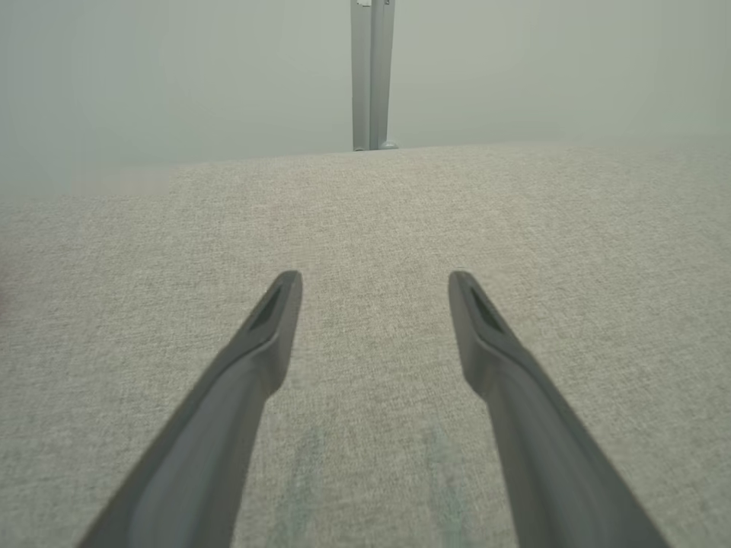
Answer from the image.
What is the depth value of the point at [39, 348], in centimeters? 17.1 cm.
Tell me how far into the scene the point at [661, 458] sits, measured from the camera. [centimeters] Looks like 14.2 cm.
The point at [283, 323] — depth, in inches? The camera is 3.4 in from the point at [283, 323].
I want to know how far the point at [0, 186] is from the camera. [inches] Estimated at 12.3 in.
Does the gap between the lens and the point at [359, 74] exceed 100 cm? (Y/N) N
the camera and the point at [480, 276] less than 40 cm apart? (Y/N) Y
